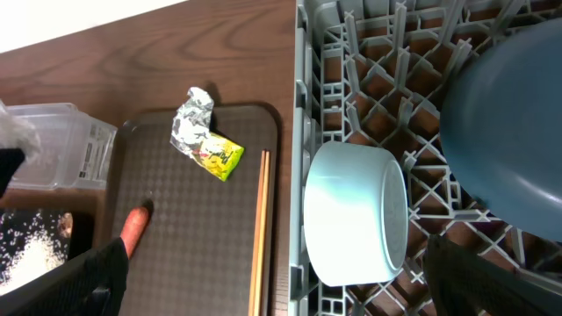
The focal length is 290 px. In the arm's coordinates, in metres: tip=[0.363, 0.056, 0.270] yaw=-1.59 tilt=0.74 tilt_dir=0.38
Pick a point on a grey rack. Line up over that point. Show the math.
Grey rack: pixel (383, 49)
Going straight down, the gripper lands at: (329, 244)
Gap right in the picture ~ 0.052 m
Gap up in the picture ~ 0.240 m
Picture right, in the arm's axes = (cos(yaw), sin(yaw)) = (cos(-1.59), sin(-1.59)) = (-0.019, -1.000)
Picture up, in the arm's axes = (-sin(yaw), cos(yaw)) = (1.000, -0.019)
Move = gap right * picture right + gap up * picture up = 0.052 * (-0.019, -1.000) + 0.240 * (1.000, -0.019) = (0.239, -0.057) m
Goal = tip + move = (0.363, 0.056) + (0.239, -0.057) = (0.602, -0.001) m
Distance to move = sqrt(0.239**2 + (-0.057)**2) = 0.246 m
Lined up to begin with (within 0.02 m)? 0.246 >= 0.02, so no
